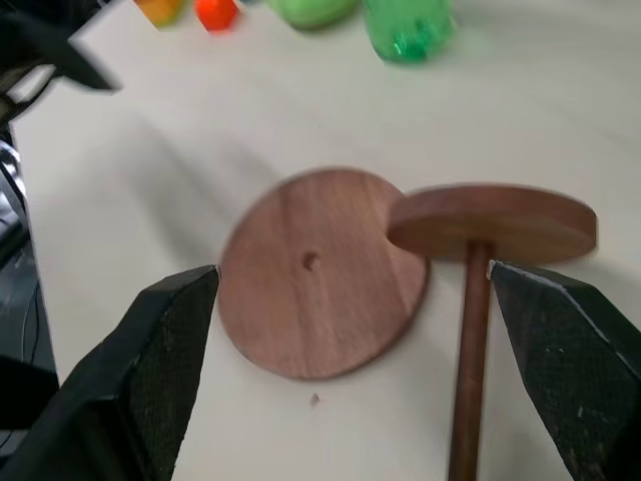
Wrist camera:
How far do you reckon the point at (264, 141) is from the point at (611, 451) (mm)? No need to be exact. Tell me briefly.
Just about 312 millimeters.
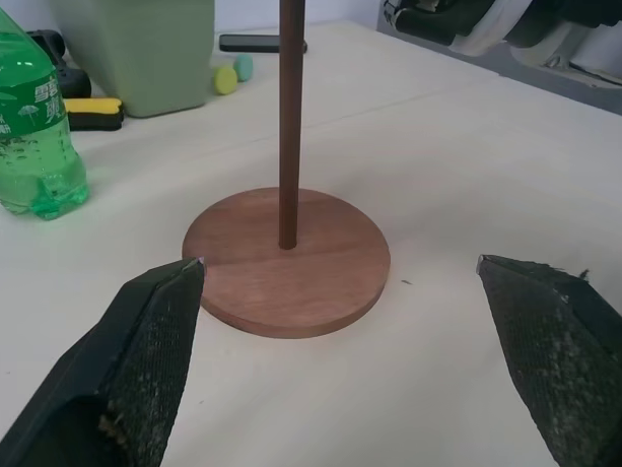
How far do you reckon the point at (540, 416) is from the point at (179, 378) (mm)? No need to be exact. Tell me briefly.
Just about 71 millimeters.
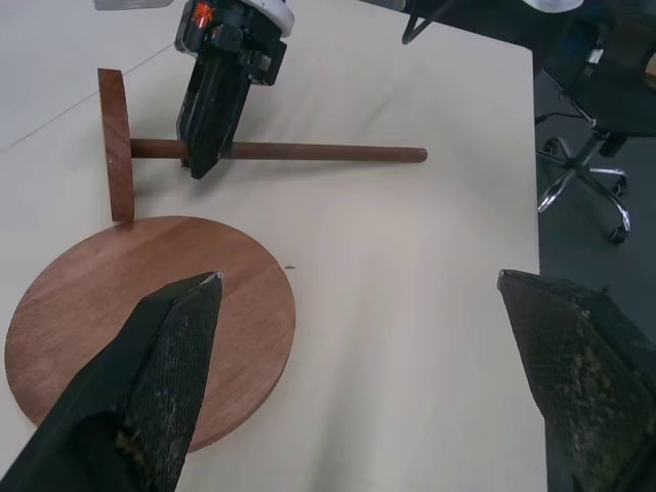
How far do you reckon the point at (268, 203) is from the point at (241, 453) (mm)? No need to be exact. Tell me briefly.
Just about 164 millimeters.
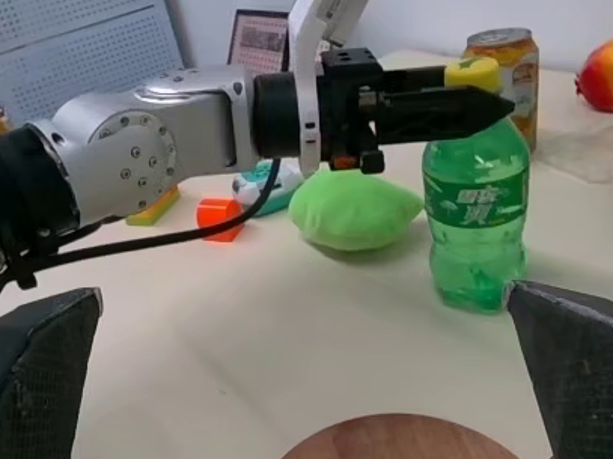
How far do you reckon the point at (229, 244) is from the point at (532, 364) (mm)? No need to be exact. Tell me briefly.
Just about 449 millimeters.
